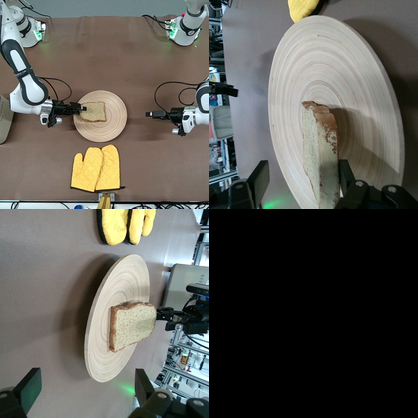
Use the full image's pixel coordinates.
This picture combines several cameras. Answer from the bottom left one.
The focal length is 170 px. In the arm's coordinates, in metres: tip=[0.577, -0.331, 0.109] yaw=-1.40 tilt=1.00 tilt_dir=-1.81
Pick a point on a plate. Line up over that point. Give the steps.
Plate: at (119, 288)
Going straight down, the gripper lands at: (18, 341)
Offset right in the image: about 0.244 m
Offset up in the image: about 0.019 m
Image right, in the arm's axes = (cos(yaw), sin(yaw)) = (cos(-1.40), sin(-1.40)) = (0.170, -0.985)
Image up, in the arm's axes = (-sin(yaw), cos(yaw)) = (0.985, 0.170)
Move = offset right * image right + offset up * image up = 0.244 * (0.170, -0.985) + 0.019 * (0.985, 0.170) = (0.060, -0.237) m
Target = tip + move = (0.577, -0.331) + (0.060, -0.237) = (0.637, -0.568) m
Length of the move = sqrt(0.060^2 + (-0.237)^2) = 0.244 m
Already lined up (within 0.02 m)? 0.244 >= 0.02, so no
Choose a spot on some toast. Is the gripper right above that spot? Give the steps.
Toast: at (131, 324)
Going straight down, the gripper lands at: (18, 341)
Offset right in the image: about 0.278 m
Offset up in the image: about -0.085 m, after correcting for the viewing angle (in raw pixels, the point is above the landing spot)
Image right, in the arm's axes = (cos(yaw), sin(yaw)) = (cos(-1.40), sin(-1.40)) = (0.170, -0.985)
Image up, in the arm's axes = (-sin(yaw), cos(yaw)) = (0.985, 0.170)
Move = offset right * image right + offset up * image up = 0.278 * (0.170, -0.985) + (-0.085) * (0.985, 0.170) = (-0.036, -0.288) m
Target = tip + move = (0.577, -0.331) + (-0.036, -0.288) = (0.541, -0.619) m
Length of the move = sqrt((-0.036)^2 + (-0.288)^2) = 0.290 m
Lined up (within 0.02 m)? 0.290 >= 0.02, so no
